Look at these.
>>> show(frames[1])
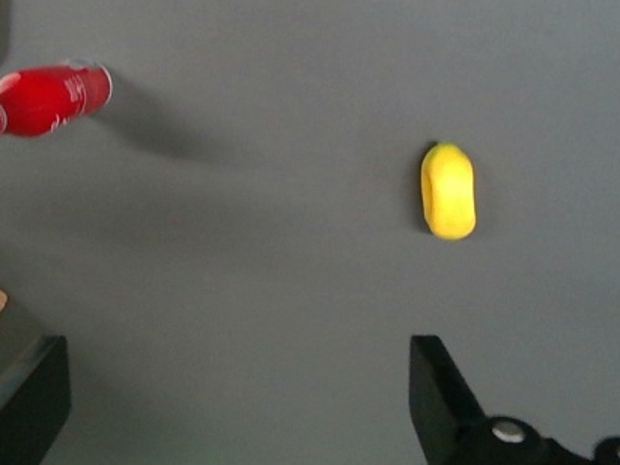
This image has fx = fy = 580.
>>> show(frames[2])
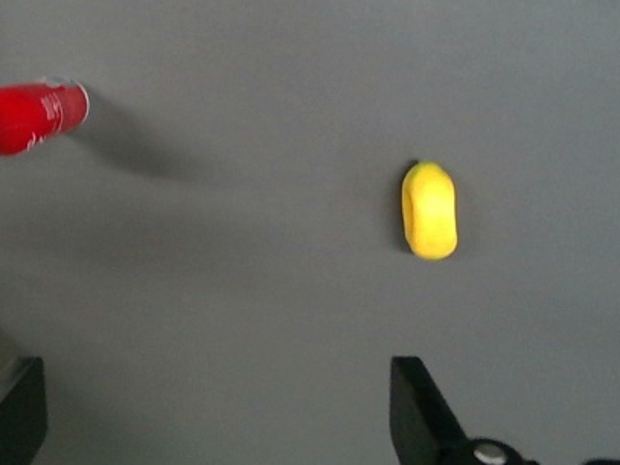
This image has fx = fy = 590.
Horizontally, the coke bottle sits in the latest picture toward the left.
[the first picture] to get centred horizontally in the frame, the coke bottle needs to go right.
